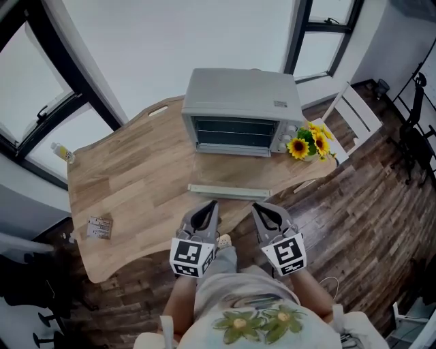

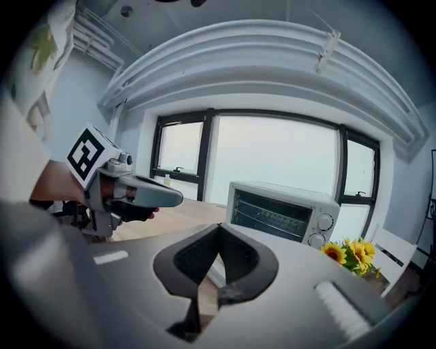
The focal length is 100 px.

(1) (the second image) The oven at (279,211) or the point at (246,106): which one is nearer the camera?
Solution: The oven at (279,211), I think.
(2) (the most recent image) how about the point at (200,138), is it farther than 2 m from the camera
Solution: No.
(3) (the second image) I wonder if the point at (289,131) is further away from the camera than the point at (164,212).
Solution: Yes.
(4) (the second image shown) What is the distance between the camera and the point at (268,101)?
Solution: It's 0.867 m away.
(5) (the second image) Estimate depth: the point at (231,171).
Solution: That's 1.213 m.
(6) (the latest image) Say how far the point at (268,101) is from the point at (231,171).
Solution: Around 0.859 m.
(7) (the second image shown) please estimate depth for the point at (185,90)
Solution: Looks like 0.982 m.
